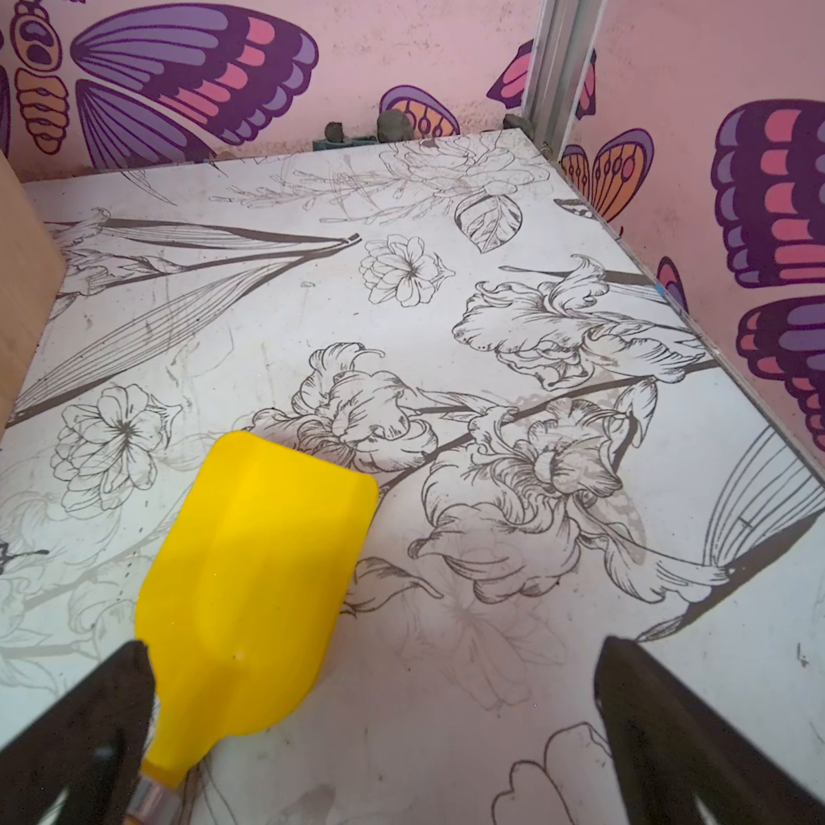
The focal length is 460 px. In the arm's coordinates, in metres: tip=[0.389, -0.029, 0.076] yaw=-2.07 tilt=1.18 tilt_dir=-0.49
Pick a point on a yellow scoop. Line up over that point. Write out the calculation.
Yellow scoop: pixel (240, 597)
Going straight down, the gripper lands at: (380, 726)
Offset right in the image ≈ -0.049 m
Offset up in the image ≈ 0.034 m
Image right, in the arm's axes = (cos(yaw), sin(yaw)) = (cos(-2.07), sin(-2.07)) = (-0.479, -0.878)
Image up, in the arm's axes = (-sin(yaw), cos(yaw)) = (0.878, -0.479)
Move = offset right × image right + offset up × image up = -0.049 × (-0.479, -0.878) + 0.034 × (0.878, -0.479) = (0.053, 0.027) m
Target = tip + move = (0.389, -0.029) + (0.053, 0.027) = (0.442, -0.002) m
Distance to move = √(0.053² + 0.027²) = 0.059 m
Lined up already (within 0.02 m)? 0.059 ≥ 0.02, so no
